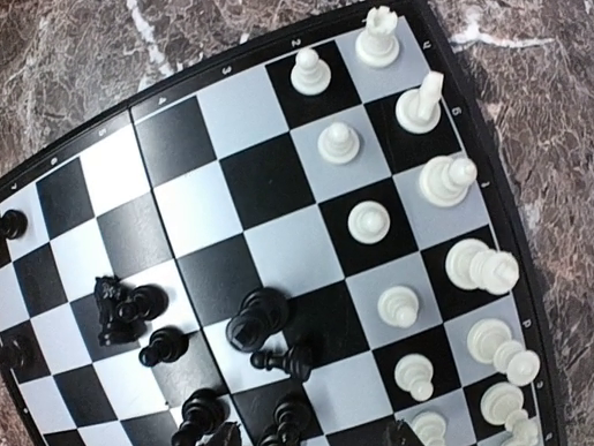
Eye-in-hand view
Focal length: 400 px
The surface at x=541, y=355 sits 14.5 cm from the camera.
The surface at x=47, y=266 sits 17.0 cm from the camera.
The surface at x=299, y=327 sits 15.6 cm from the camera.
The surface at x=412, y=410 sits 15.1 cm from the camera.
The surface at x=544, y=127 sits 16.1 cm from the camera.
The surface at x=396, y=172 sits 15.2 cm from the camera.
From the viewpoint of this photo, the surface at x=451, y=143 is 14.9 cm away.
